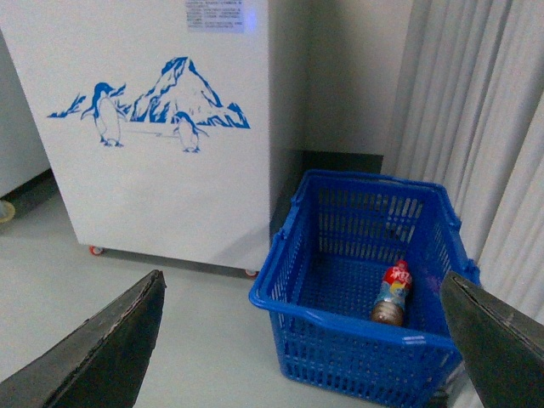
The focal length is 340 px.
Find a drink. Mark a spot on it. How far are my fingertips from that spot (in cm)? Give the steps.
Where the fingertips would meet: pixel (298, 284), depth ≈ 10.0 cm
Drink: pixel (392, 294), depth ≈ 71.3 cm
Forward = object depth − fingertip depth = 71.3 − 10.0 = 61.3 cm
Right of the fingertips ≈ 24.6 cm
Down from the fingertips ≈ 16.0 cm
Straight-line distance = √(forward² + right² + down²) = √(61.3² + 24.6² + 16.0²) = 68.0 cm
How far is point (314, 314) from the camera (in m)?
0.489
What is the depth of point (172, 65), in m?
0.571
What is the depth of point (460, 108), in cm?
65.2
